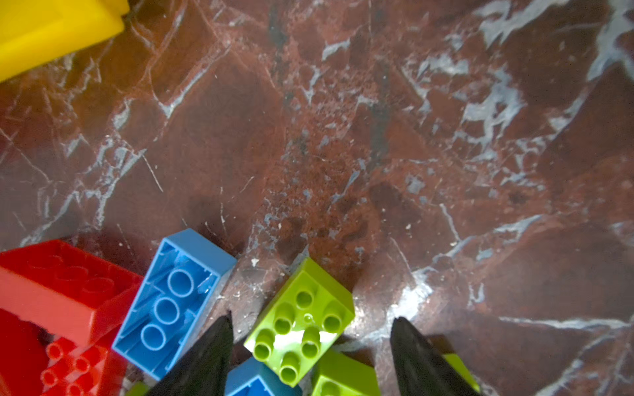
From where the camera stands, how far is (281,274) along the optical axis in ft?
0.407

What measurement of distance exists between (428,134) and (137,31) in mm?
159

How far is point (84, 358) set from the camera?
11.6cm

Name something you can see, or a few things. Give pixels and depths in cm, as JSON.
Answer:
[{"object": "lime brick", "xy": [302, 308], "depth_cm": 9.9}]

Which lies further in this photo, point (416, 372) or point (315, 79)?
point (315, 79)

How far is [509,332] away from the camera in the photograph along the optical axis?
0.377 ft

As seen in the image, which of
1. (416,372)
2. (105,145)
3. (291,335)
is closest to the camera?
(416,372)

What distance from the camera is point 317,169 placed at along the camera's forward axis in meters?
0.116

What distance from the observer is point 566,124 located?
0.103 meters

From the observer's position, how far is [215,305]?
5.14 inches

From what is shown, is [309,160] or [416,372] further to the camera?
[309,160]

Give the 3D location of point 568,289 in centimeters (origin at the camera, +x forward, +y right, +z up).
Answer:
(11.0, 12.8, -4.2)

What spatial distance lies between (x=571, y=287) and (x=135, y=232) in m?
0.232

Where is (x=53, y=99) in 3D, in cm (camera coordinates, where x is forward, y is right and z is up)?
(12.7, -14.6, 5.3)

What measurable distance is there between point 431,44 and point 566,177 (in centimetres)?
8.6

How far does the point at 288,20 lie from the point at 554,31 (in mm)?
121

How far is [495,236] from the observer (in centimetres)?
11.1

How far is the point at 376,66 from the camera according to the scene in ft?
0.355
